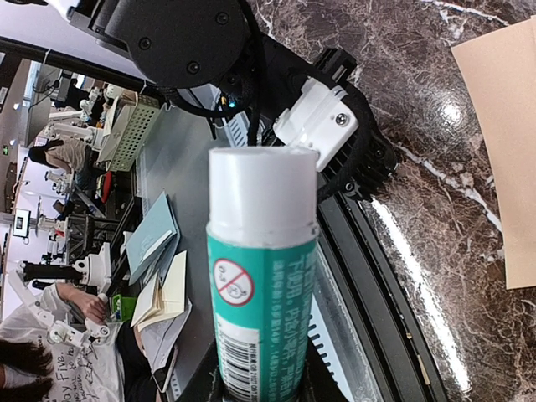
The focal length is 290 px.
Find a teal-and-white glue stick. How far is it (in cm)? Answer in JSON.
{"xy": [263, 228], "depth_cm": 4.8}
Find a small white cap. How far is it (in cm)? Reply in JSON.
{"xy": [263, 188], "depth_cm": 4.6}
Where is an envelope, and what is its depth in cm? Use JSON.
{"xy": [503, 115], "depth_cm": 16.7}
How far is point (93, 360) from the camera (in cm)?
75.9
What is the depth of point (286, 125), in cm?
17.2
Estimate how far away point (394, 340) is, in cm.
21.2
